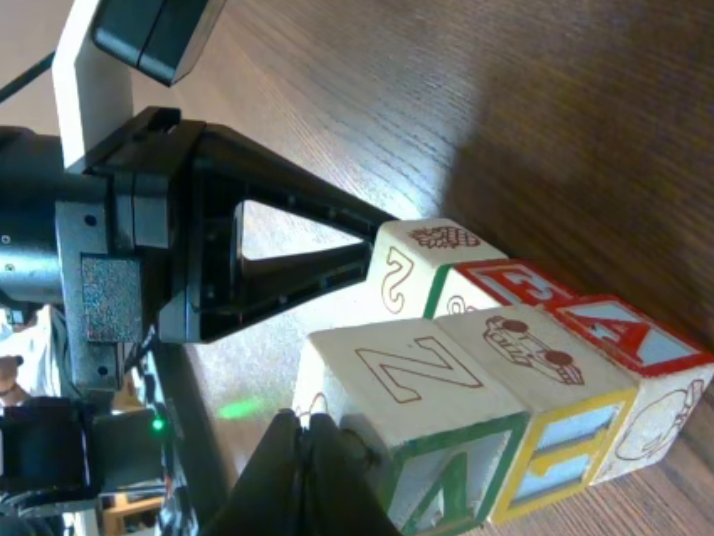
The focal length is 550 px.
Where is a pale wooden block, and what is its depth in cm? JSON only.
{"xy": [669, 365], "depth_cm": 11.6}
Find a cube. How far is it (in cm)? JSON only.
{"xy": [430, 417], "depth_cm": 9.0}
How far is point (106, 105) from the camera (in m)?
0.16
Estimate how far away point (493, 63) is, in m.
0.18
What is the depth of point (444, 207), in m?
0.20
